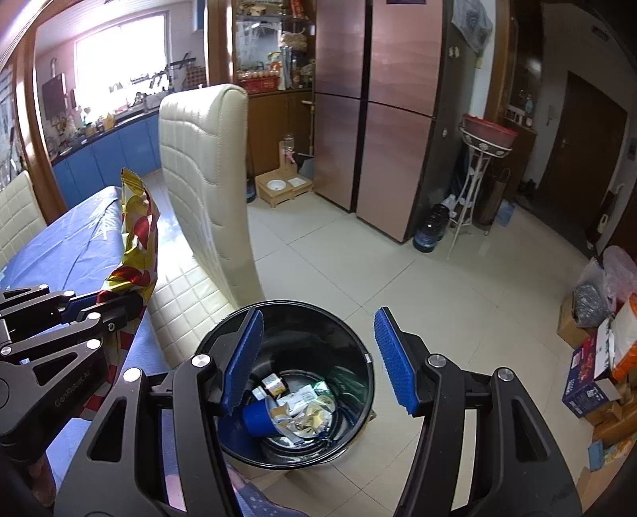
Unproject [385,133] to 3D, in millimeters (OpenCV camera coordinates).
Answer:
(354, -645, 1147)

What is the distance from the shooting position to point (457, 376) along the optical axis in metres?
0.07

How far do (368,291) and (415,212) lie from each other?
532 mm

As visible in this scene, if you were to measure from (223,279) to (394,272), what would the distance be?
1.05 m

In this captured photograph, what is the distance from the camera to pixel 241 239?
0.36 m

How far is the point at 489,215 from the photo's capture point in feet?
4.92

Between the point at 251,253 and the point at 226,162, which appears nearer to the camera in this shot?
the point at 226,162

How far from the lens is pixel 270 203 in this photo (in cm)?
176.1

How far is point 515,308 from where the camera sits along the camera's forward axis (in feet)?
3.60

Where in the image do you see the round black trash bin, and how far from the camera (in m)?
[358, 345], 0.278 m

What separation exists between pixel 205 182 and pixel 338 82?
1.29m

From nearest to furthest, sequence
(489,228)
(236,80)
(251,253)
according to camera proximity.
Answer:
(251,253)
(236,80)
(489,228)

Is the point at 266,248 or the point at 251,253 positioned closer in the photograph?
the point at 251,253

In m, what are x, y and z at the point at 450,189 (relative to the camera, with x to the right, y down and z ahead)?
(0.972, -0.486, 1.569)

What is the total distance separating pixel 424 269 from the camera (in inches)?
52.26

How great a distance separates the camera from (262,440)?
14.51 inches

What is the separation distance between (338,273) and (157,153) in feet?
8.84

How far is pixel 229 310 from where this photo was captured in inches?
23.30
